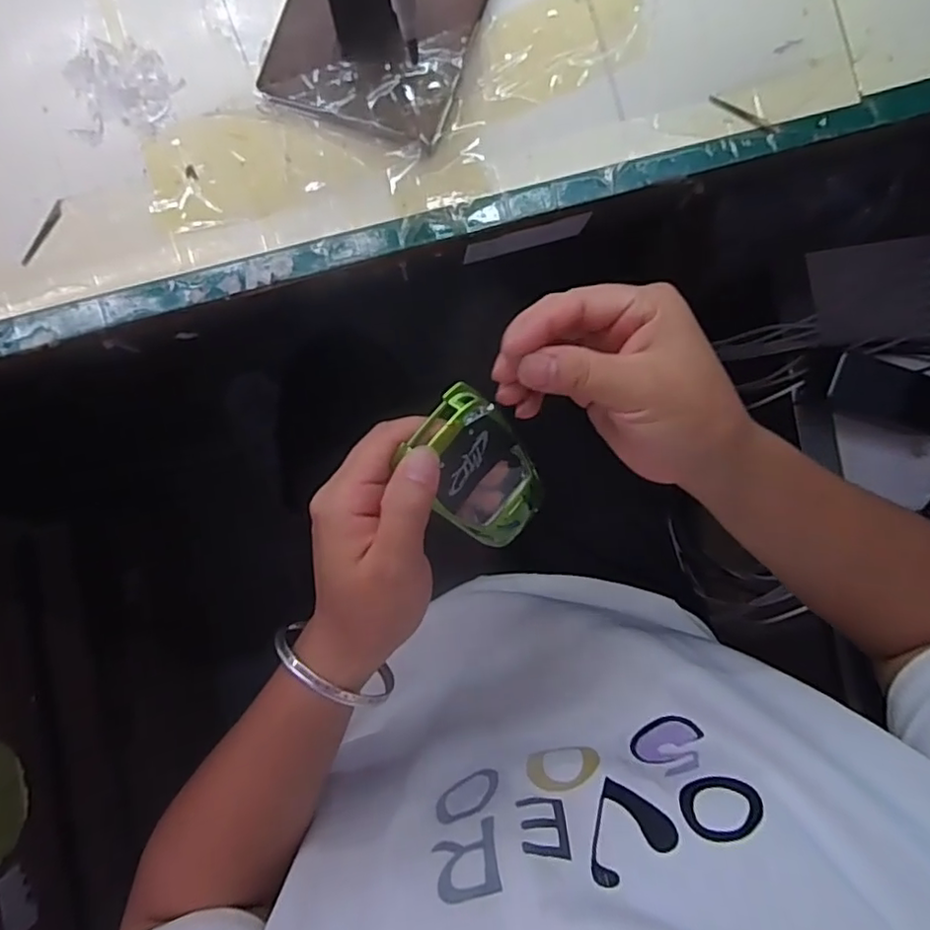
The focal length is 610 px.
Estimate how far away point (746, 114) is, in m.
0.342
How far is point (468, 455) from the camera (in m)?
0.272
